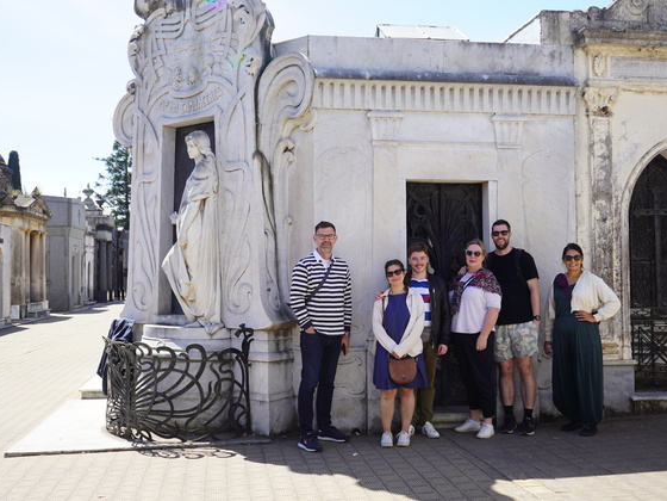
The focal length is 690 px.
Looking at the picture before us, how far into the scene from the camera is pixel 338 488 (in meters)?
5.08

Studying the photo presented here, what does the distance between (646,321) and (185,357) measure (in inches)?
202

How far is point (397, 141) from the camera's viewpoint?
711 cm

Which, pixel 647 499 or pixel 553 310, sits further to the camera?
pixel 553 310

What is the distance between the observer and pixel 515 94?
7366 millimetres

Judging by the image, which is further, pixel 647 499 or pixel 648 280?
pixel 648 280

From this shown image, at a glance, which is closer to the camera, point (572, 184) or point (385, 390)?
point (385, 390)

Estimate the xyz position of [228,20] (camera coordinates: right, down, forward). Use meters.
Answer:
(-1.06, -2.29, 6.90)

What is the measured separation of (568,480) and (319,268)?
269cm

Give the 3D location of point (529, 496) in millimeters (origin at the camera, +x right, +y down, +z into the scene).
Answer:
(1354, 1701, 4821)

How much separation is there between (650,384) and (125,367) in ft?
18.8

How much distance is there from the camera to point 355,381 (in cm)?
691

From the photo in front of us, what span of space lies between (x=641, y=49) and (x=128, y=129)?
5818 mm

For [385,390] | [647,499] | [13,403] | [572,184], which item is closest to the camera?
[647,499]

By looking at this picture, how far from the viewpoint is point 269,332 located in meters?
6.66

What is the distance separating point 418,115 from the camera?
7.20 meters

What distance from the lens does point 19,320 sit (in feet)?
82.9

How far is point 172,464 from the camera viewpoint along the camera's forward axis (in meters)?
5.71

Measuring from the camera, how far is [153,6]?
7368mm

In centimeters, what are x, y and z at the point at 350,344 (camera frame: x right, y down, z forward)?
(17, 94, 694)

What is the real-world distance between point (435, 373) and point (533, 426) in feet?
3.51

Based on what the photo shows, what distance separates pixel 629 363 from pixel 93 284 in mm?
34040

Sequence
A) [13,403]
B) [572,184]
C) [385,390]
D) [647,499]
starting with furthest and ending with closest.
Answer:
[13,403]
[572,184]
[385,390]
[647,499]
